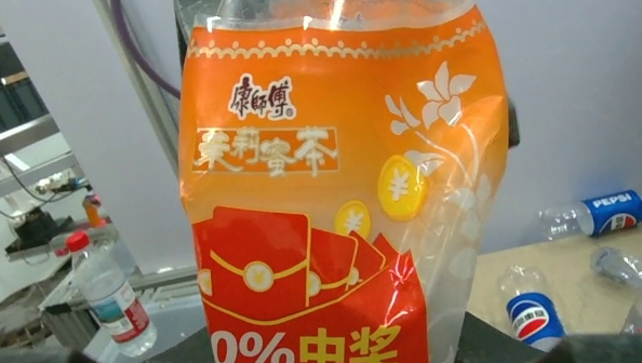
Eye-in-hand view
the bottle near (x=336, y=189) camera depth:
83 mm
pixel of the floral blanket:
Not in view
